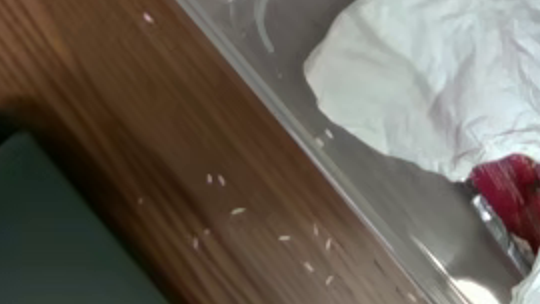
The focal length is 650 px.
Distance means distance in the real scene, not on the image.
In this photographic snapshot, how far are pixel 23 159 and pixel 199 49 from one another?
0.113 metres

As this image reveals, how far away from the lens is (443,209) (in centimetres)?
34.0

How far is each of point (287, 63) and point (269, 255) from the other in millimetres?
103

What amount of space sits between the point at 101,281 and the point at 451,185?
19.4 centimetres

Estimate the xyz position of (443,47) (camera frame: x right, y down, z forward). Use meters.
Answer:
(0.081, -0.049, 0.305)

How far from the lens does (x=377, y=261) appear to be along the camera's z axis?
34.4cm

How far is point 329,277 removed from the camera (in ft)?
1.134

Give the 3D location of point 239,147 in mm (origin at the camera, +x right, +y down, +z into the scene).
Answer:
(-16, -3, 351)

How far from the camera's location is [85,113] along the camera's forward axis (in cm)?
35.8

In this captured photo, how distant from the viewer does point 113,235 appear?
0.352 m

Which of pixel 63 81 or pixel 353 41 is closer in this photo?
pixel 353 41

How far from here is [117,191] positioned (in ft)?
1.167

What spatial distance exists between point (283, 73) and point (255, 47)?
0.021 meters

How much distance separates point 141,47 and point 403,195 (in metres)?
0.162

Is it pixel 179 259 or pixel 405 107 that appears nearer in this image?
pixel 405 107

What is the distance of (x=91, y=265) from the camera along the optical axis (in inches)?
13.89

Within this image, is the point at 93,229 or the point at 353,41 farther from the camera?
the point at 93,229

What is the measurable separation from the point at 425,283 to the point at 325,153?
86 millimetres

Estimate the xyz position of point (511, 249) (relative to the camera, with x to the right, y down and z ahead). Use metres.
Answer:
(0.115, 0.046, 0.308)

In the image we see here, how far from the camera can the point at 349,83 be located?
0.319 metres

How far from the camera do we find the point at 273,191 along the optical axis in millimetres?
349
